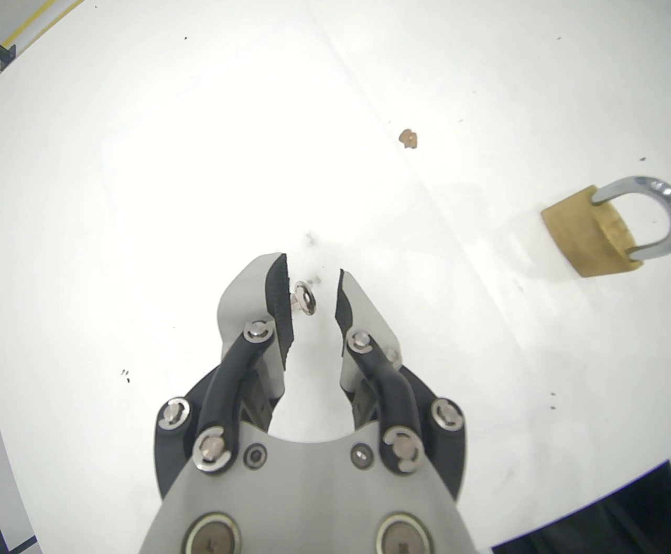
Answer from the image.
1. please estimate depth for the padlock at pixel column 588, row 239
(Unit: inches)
4.6 in
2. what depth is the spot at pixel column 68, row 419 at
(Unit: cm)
17.3 cm
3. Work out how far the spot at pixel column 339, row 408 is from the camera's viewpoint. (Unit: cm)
14.4 cm
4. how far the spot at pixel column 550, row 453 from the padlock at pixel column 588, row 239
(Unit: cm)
11.7 cm
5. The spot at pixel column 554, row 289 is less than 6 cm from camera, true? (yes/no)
No
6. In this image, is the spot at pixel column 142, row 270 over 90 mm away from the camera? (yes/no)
Yes
